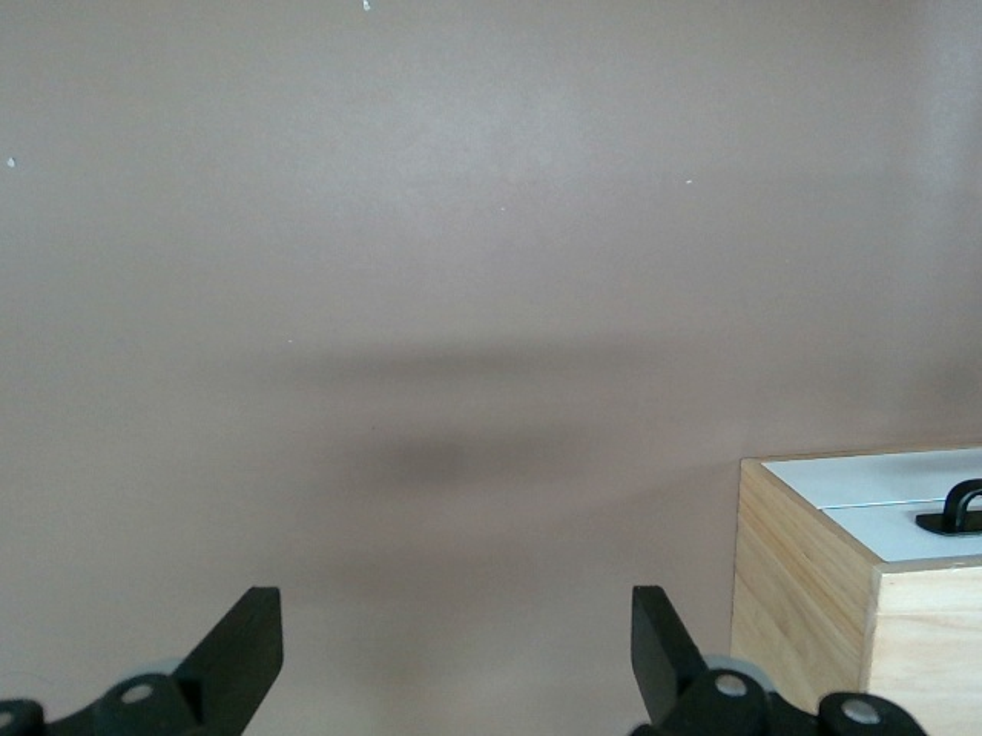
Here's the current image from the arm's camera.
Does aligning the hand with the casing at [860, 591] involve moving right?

yes

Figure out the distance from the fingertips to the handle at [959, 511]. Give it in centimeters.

43.8

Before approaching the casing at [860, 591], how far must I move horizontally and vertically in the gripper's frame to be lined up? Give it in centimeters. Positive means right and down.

(26.0, 10.7)

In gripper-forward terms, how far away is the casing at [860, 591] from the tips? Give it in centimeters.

23.3

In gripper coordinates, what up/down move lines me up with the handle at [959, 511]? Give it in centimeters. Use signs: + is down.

6.0

